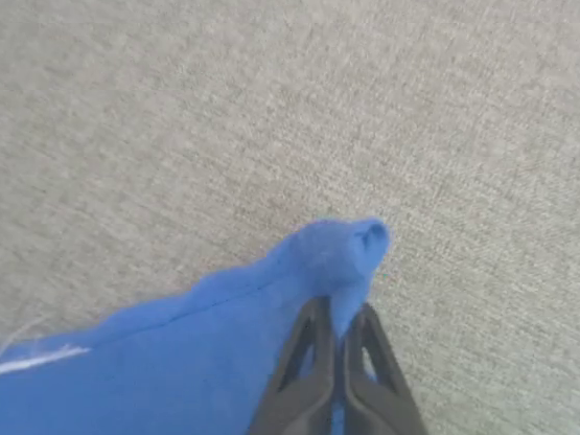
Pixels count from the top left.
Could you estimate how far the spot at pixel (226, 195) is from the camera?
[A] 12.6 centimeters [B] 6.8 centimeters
[A]
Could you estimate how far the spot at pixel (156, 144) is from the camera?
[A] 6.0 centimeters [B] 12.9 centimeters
[B]
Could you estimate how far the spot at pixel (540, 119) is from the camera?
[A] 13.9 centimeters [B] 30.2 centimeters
[A]
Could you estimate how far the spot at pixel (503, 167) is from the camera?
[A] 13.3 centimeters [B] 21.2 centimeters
[A]
